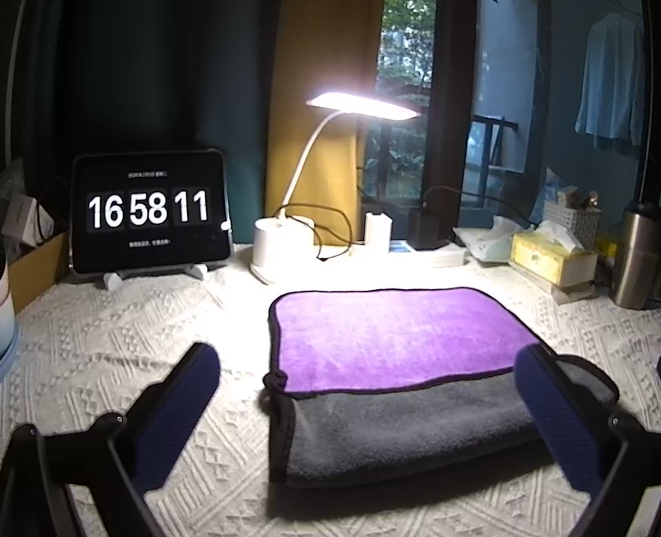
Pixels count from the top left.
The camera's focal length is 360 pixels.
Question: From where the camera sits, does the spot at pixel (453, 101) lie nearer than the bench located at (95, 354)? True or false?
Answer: false

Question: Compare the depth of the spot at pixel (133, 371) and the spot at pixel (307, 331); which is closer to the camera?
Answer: the spot at pixel (133, 371)

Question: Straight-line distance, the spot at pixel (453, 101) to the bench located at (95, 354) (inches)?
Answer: 28.7 inches

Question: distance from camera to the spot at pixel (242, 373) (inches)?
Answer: 12.0 inches

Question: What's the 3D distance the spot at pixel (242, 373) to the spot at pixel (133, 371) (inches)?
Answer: 4.1 inches

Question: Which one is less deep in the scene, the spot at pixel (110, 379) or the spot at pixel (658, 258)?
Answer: the spot at pixel (110, 379)

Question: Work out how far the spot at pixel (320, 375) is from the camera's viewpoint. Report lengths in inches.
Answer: 12.0 inches

